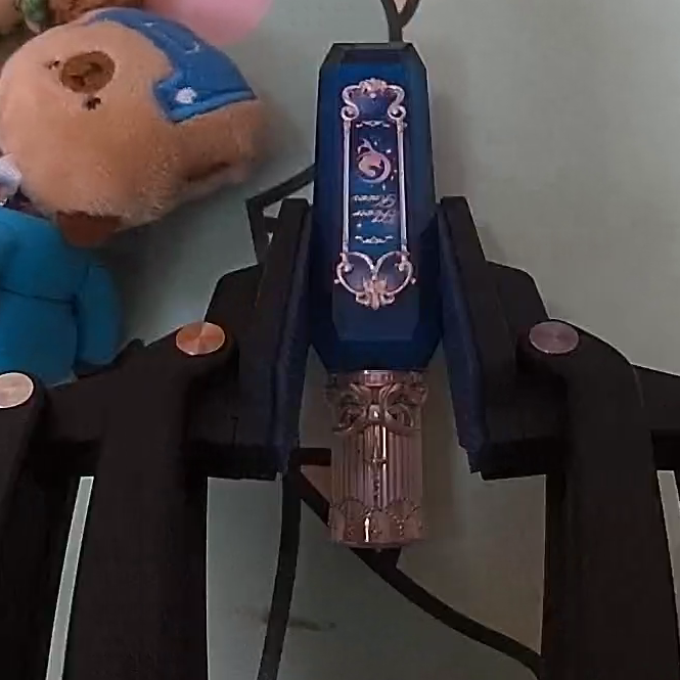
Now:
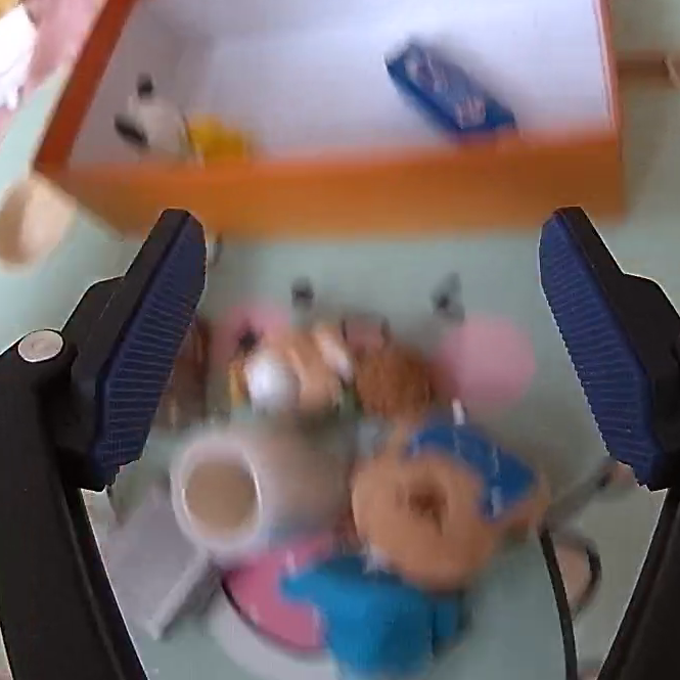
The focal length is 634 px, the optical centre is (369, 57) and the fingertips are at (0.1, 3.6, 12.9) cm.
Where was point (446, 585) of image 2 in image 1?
[90, 214]
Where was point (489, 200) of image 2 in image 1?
out of view
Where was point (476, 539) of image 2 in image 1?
[142, 139]
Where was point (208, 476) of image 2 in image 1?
out of view
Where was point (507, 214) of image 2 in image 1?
out of view
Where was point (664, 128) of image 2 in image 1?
out of view
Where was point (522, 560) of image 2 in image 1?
[220, 248]
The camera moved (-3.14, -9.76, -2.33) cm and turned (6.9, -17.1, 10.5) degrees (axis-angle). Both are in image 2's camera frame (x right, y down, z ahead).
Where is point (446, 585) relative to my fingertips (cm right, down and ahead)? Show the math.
Match in image 1: (90, 214)
Lens distortion: too large to triangulate
Depth ≈ 12.8 cm
Right of the camera ≈ 2.1 cm
Down from the camera ≈ 14.5 cm
Offset = (right, down, depth) − fingertips = (2.1, 14.5, 12.8) − (0.1, 3.6, 12.9) = (2.0, 10.9, -0.1) cm
Between the fingers? no
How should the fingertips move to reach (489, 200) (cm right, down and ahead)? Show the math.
Match in image 1: out of view, so can't triangulate
Depth ≈ 20.3 cm
Right of the camera = (x − centre x) × depth ÷ focal length = (489 − 369) × 20.3 ÷ 634 = 3.8 cm
Down from the camera = (y − centre y) × depth ÷ focal length = (200 − 57) × 20.3 ÷ 634 = 4.6 cm
Offset = (right, down, depth) − fingertips = (3.8, 4.6, 20.3) − (0.1, 3.6, 12.9) = (3.7, 1.0, 7.4) cm
Between the fingers? no
